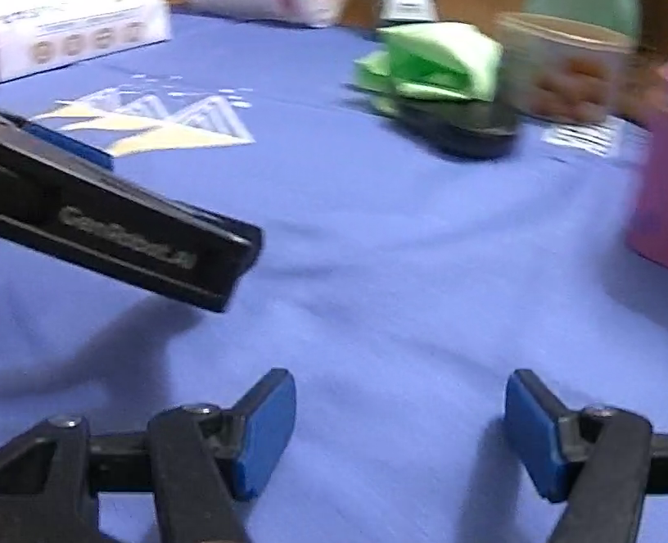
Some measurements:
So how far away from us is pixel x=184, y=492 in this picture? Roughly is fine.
3 inches.

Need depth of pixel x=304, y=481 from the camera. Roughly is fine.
6 inches.

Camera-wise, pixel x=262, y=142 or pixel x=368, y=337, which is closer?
Pixel x=368, y=337.

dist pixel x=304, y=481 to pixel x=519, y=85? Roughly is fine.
11 inches.

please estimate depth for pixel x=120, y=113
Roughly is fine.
13 inches.

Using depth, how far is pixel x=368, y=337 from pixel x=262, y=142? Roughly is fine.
6 inches.

